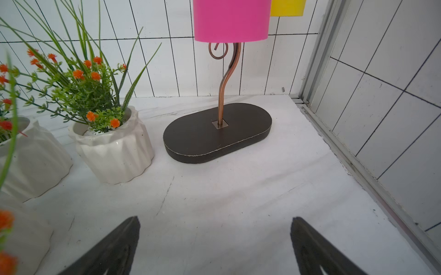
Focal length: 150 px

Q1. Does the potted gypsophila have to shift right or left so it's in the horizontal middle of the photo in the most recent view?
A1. Right

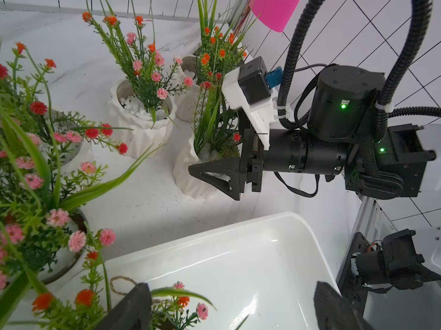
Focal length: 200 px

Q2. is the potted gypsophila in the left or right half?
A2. Left

